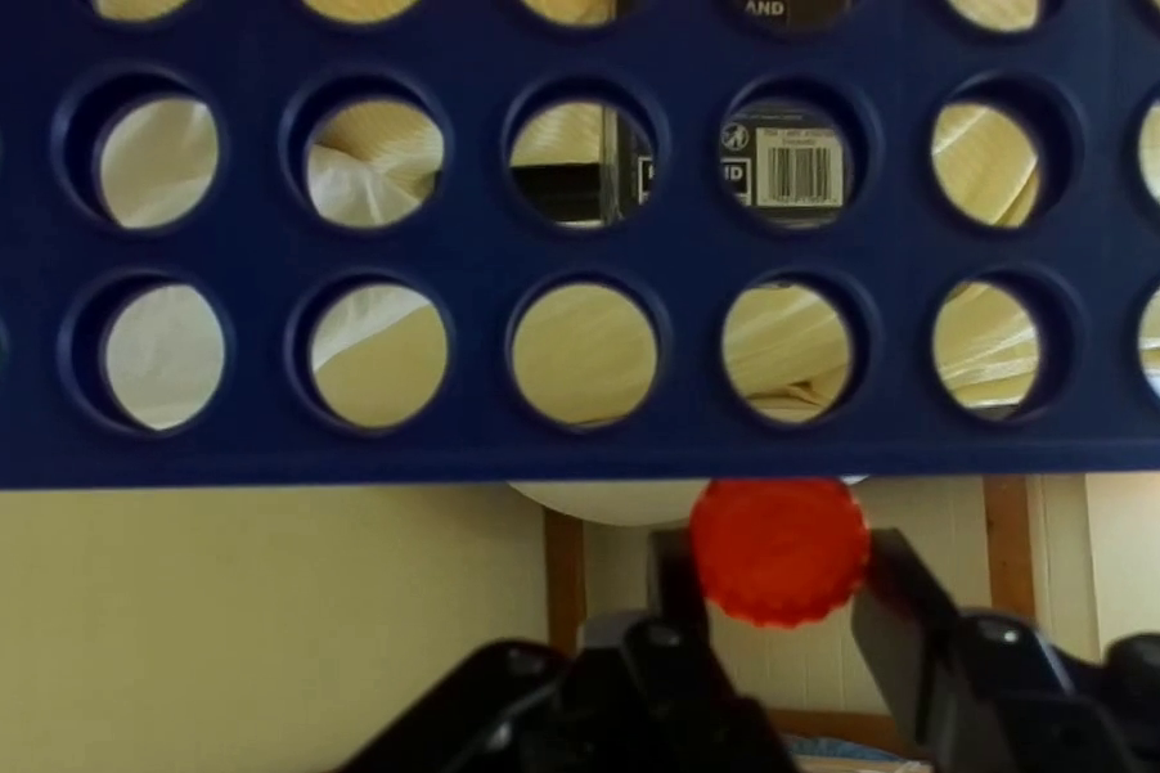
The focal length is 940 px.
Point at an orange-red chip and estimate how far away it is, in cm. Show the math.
Location: (781, 535)
Endpoints: (779, 480), (779, 625)
Size in the image = 625 - 480 = 145 px
Physical size ≈ 2.5 cm
Distance = focal length × physical size / size in the image = 940 × 2.5 / 145 = 16.2 cm
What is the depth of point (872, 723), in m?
1.762
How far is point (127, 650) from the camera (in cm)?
140.6
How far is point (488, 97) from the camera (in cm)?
16.3
